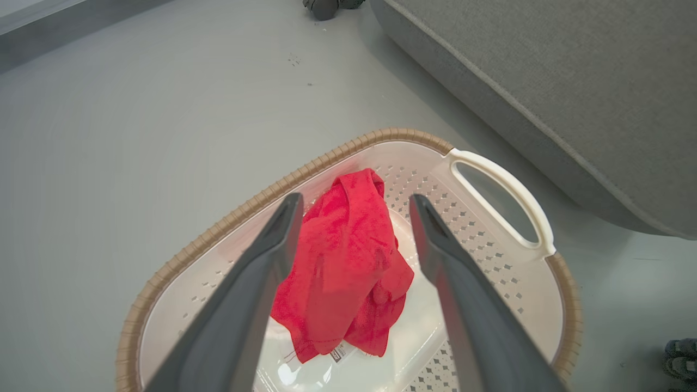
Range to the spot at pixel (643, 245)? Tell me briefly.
Depth: 15.8in.
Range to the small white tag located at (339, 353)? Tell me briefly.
Depth: 11.7in.
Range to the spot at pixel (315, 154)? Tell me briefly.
Depth: 15.5in.
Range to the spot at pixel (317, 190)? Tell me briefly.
Depth: 9.3in.
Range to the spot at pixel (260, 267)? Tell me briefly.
Depth: 3.0in.
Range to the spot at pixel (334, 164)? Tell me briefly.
Depth: 8.8in.
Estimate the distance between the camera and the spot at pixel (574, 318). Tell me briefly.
It's 7.7in away.
